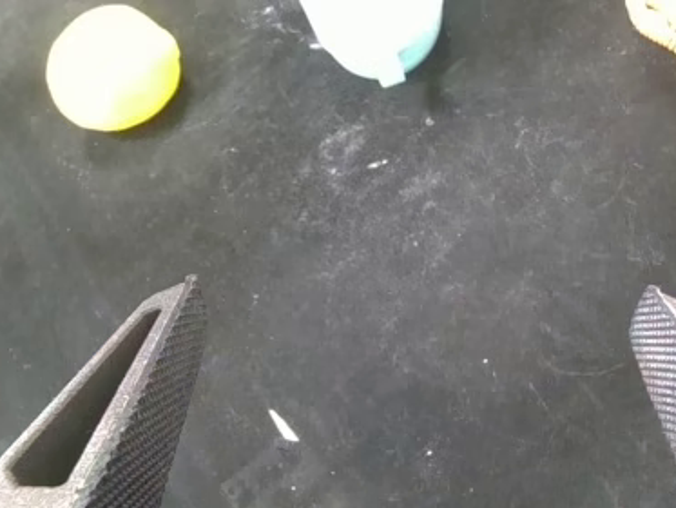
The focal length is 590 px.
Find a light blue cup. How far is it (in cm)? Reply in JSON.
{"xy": [376, 35], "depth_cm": 31.0}
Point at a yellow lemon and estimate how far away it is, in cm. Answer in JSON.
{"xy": [115, 55], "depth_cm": 35.0}
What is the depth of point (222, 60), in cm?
38.3
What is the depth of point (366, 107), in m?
0.34
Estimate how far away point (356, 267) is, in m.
0.31
